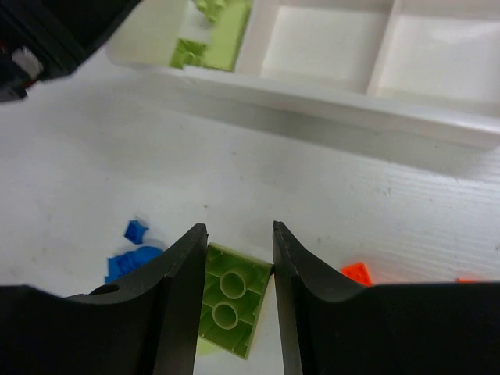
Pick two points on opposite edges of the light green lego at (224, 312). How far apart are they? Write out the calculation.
Actual size: about 4.3 cm
Endpoints: (216, 345), (241, 254)
Size in pixels = sqrt((241 - 216)^2 + (345 - 254)^2) = 94 px
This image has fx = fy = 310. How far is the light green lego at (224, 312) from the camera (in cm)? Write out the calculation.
Distance = focal length * actual size / size in pixels = 310 * 4.3 / 94 = 14.2 cm
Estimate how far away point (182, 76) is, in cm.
19.5
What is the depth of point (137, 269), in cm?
9.1
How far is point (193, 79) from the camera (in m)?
0.195
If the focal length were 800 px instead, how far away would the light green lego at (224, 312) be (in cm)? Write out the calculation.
Distance = focal length * actual size / size in pixels = 800 * 4.3 / 94 = 36.6 cm
